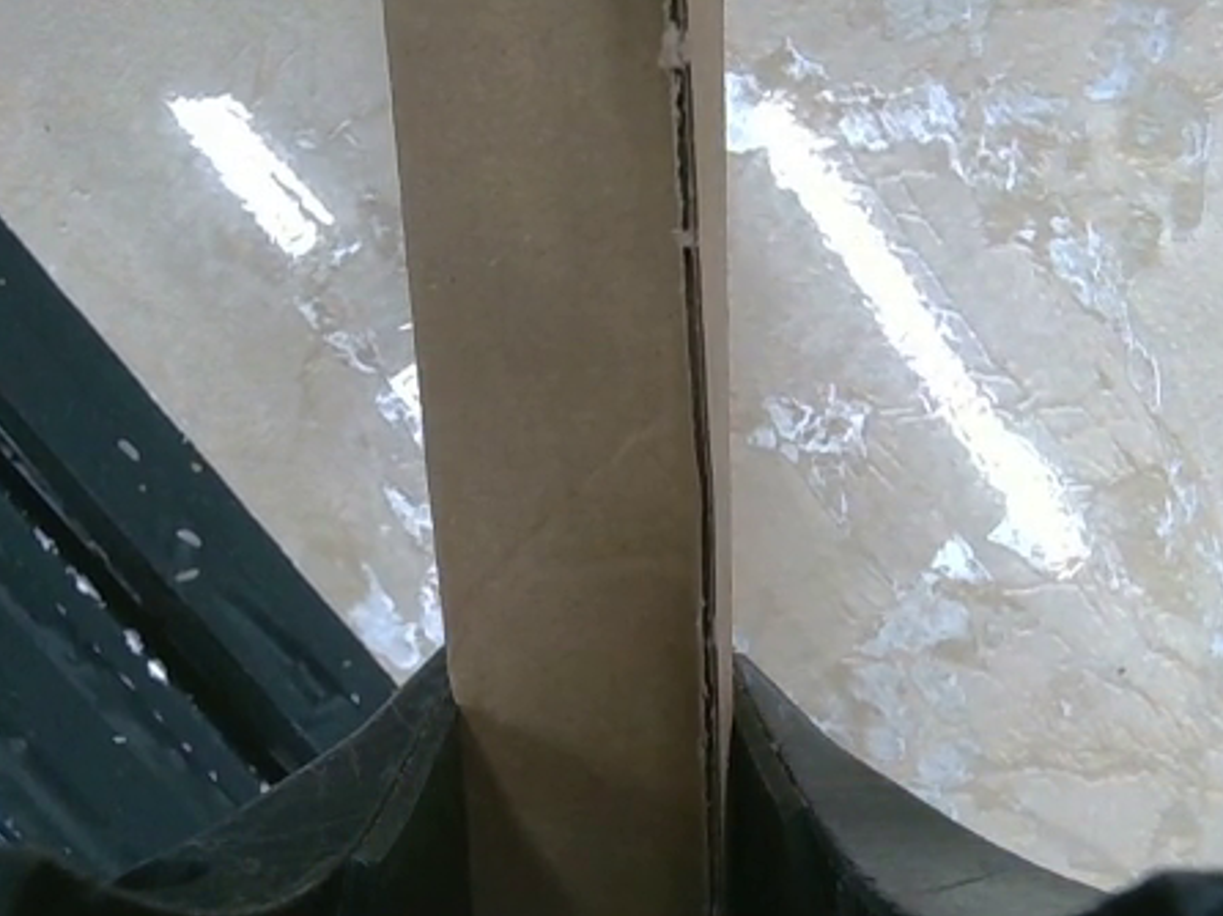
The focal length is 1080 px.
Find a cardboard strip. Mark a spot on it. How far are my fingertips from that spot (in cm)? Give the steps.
Where the fingertips would meet: pixel (600, 664), depth: about 14.9 cm
Cardboard strip: pixel (555, 108), depth: about 10.4 cm
Forward = object depth - fingertip depth = 10.4 - 14.9 = -4.5 cm
Right of the fingertips: about -0.4 cm
Down from the fingertips: about -5.9 cm
Straight-line distance = sqrt(forward^2 + right^2 + down^2) = sqrt((-4.5)^2 + (-0.4)^2 + (-5.9)^2) = 7.4 cm
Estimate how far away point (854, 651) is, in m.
0.255
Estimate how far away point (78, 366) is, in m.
0.250
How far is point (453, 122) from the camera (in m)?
0.105
